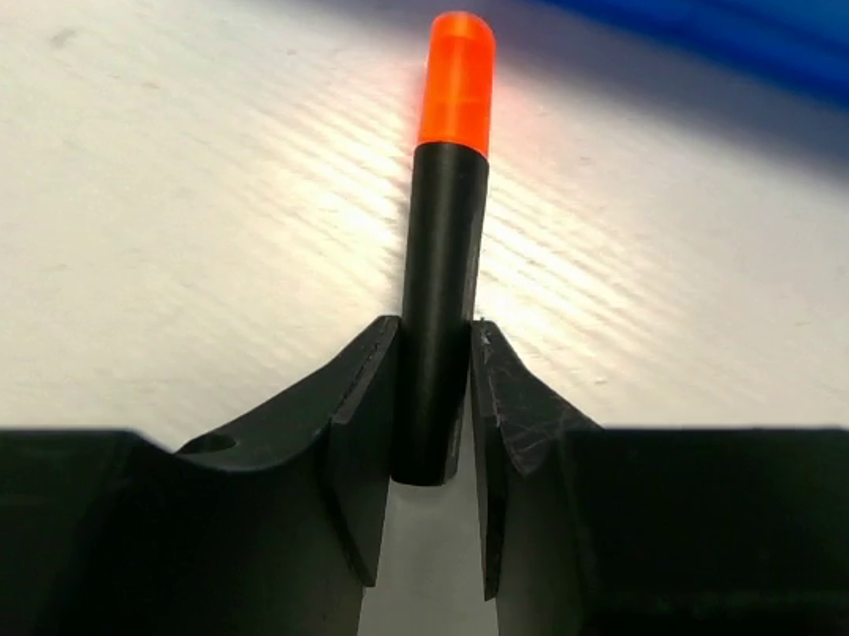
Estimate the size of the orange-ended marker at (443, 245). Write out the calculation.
True size: about 10.9 cm
Edge pixels: (424, 485), (463, 13)
Size in pixels = sqrt((463 - 424)^2 + (485 - 13)^2) = 474 px
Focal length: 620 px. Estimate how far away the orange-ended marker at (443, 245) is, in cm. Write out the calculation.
Depth = focal length * true size / size in pixels = 620 * 10.9 / 474 = 14.3 cm
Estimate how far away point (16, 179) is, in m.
0.148
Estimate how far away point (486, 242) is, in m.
0.157
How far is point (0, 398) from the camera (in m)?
0.140
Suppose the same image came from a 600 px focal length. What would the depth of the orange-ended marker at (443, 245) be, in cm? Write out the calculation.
Depth = focal length * true size / size in pixels = 600 * 10.9 / 474 = 13.8 cm
